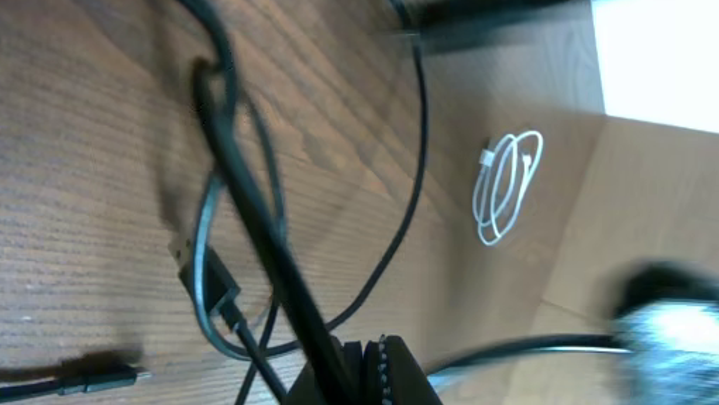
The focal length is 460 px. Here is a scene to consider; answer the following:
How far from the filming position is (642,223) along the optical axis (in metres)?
0.88

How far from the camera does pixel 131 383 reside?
0.18 meters

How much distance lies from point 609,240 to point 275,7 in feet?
2.98

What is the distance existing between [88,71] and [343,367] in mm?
122

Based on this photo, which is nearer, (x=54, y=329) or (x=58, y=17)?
(x=58, y=17)

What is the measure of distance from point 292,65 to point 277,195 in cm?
6.2

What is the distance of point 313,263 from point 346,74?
0.352ft

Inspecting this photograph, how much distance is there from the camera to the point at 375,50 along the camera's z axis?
25.4 cm

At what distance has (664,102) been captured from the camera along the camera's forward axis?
819mm

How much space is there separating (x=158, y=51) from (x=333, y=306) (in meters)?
0.19

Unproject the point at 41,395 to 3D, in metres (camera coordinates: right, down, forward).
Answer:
(-0.110, 0.067, 0.158)

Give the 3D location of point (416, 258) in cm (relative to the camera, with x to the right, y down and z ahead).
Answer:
(4.8, 4.7, 38.4)

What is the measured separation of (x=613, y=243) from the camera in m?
0.90

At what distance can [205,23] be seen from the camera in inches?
6.56

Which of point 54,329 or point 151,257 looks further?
point 151,257

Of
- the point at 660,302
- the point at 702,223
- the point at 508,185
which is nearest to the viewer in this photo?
the point at 660,302

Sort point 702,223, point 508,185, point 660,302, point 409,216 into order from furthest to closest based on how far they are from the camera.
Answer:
point 702,223 > point 508,185 > point 409,216 > point 660,302

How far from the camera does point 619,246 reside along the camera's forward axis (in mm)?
896

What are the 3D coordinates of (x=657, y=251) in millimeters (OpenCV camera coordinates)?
(567, 94, 860)

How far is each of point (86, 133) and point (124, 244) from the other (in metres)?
0.04

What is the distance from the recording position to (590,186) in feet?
3.10

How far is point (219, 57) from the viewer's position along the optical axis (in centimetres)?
17.6

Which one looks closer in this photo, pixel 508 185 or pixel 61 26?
pixel 61 26
